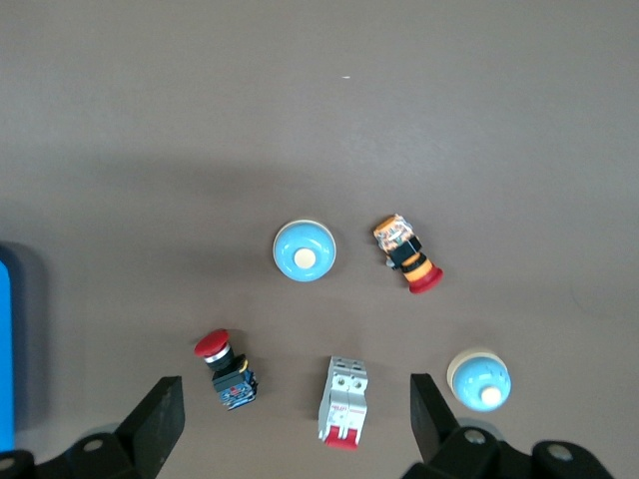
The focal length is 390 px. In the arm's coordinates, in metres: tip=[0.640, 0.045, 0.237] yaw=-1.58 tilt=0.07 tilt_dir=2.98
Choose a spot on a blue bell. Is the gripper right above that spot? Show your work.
Blue bell: pixel (305, 248)
Spot straight below the gripper: (310, 265)
Error right in the picture ≈ -0.005 m
Error up in the picture ≈ 0.015 m
Picture right, in the arm's axes = (cos(yaw), sin(yaw)) = (cos(-1.58), sin(-1.58)) = (-0.009, -1.000)
Picture up, in the arm's axes = (-sin(yaw), cos(yaw)) = (1.000, -0.009)
Move = error right × picture right + error up × picture up = -0.005 × (-0.009, -1.000) + 0.015 × (1.000, -0.009) = (0.015, 0.005) m
New position = tip + move = (0.640, 0.045) + (0.015, 0.005) = (0.655, 0.050) m
Length of the move = √(0.015² + 0.005²) = 0.016 m
Lined up (within 0.02 m)? 0.016 < 0.02, so yes
